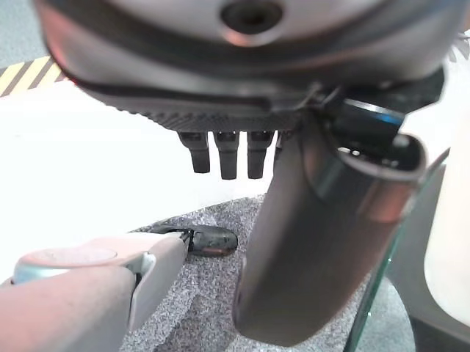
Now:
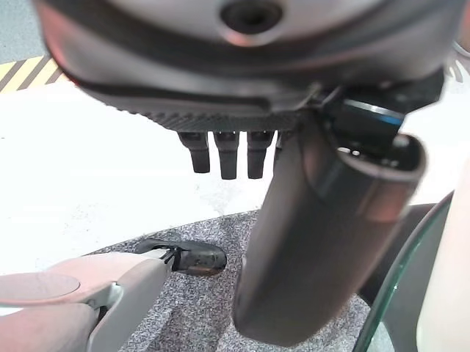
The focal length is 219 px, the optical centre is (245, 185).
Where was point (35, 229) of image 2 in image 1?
[54, 220]
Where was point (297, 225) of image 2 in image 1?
on the gripper
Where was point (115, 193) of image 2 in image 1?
[128, 183]
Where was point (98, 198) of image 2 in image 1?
[112, 188]
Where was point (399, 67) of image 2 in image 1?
on the gripper
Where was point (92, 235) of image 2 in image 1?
[108, 223]
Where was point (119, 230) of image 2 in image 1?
[134, 218]
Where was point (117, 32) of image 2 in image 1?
on the gripper
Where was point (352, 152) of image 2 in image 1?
on the gripper
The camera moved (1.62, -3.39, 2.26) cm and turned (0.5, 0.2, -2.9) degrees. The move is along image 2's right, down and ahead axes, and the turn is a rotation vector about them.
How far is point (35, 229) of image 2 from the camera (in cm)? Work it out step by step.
Match in image 1: (54, 220)
Lens distortion: small
With the camera's turn undone = (54, 220) rotated by (-0.5, -0.2, 2.9) degrees = (51, 212)
Parallax in y = 212 − 229 = -17 px
Pixels from centre = 212 − 185 = 27 px
Depth = (focal length × move down − pixels from centre × move ahead) / parallax = (219 × (-3.39) − 27 × 2.26) / (-17) = (-742.41 − 61.02) / (-17) = -803.43 / (-17) = 47.3 cm
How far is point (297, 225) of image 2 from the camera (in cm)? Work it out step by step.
Match in image 1: it moves with the camera, so can't triangulate
Depth by eye ≈ 6.9 cm
